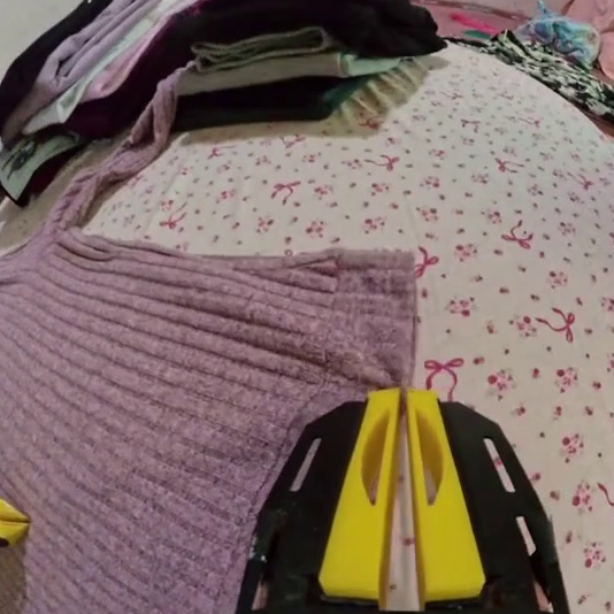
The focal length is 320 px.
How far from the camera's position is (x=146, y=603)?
0.475ft

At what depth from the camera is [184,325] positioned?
0.807 ft

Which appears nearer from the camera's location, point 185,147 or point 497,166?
point 497,166

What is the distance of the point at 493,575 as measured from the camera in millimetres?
40

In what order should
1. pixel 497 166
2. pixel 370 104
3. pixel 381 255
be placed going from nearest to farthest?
pixel 381 255 → pixel 497 166 → pixel 370 104

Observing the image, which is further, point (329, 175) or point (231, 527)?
point (329, 175)

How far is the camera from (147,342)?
0.810ft

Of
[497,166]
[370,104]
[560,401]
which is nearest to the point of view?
[560,401]

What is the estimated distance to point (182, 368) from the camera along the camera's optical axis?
0.225 meters

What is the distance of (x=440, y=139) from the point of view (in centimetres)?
32.7

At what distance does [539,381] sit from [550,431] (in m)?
0.035

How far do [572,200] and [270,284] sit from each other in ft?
0.991

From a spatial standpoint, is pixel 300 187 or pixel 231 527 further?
pixel 300 187

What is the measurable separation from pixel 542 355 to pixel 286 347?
0.571 ft

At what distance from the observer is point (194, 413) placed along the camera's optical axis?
0.206 m

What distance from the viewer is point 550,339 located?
0.183 m

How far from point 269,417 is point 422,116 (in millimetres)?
381

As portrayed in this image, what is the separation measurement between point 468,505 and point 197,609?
192mm

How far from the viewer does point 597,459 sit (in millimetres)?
131

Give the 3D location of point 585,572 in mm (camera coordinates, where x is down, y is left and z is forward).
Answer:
(153, -161, 95)

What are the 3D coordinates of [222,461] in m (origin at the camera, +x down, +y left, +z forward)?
(0.090, 0.057, 0.185)

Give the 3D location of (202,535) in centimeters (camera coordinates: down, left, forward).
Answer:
(13.0, 7.3, 16.3)

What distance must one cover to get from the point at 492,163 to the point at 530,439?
0.282m
